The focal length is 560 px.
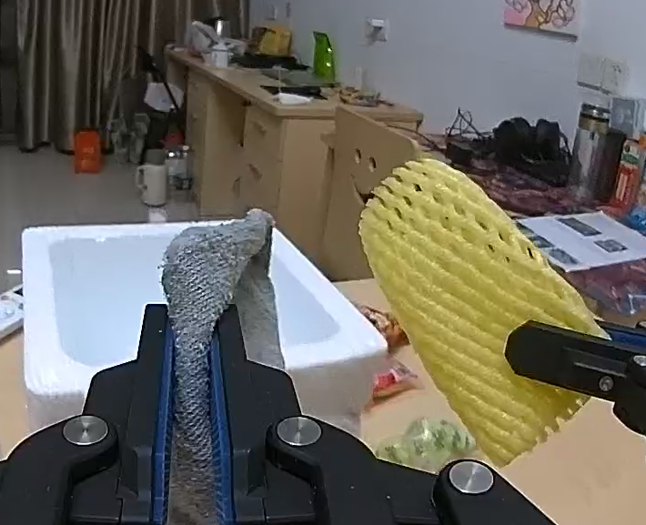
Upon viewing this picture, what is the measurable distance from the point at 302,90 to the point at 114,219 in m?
1.106

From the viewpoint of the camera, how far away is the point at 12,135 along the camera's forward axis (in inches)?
128.86

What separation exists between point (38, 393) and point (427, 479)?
6.91 inches

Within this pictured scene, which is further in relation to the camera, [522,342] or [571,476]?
[571,476]

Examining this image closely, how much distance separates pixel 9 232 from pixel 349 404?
7.609 feet

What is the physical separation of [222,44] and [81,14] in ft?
3.619

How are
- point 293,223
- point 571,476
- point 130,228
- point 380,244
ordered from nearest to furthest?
point 380,244
point 130,228
point 571,476
point 293,223

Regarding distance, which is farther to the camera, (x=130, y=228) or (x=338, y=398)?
(x=130, y=228)

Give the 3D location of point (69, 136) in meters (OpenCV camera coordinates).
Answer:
(-1.587, -0.778, 3.209)

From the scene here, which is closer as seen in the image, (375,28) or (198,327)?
(198,327)

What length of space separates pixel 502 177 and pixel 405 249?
44.73 inches

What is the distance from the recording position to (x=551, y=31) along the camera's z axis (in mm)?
1376

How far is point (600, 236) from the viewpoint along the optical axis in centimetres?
96.8

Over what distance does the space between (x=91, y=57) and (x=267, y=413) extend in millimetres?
3587

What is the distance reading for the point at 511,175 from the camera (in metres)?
1.274

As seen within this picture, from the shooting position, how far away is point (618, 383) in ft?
0.510

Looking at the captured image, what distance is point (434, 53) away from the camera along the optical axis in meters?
1.850

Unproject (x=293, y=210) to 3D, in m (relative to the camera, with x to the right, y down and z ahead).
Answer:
(-0.098, -0.171, 1.853)

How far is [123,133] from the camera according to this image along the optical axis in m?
3.160

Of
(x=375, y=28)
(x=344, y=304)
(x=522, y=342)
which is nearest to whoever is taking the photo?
(x=522, y=342)

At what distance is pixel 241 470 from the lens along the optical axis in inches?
3.07

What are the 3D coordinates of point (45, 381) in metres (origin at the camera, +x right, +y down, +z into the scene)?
(-0.110, 0.052, 0.206)

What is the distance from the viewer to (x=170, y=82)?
315.8 cm
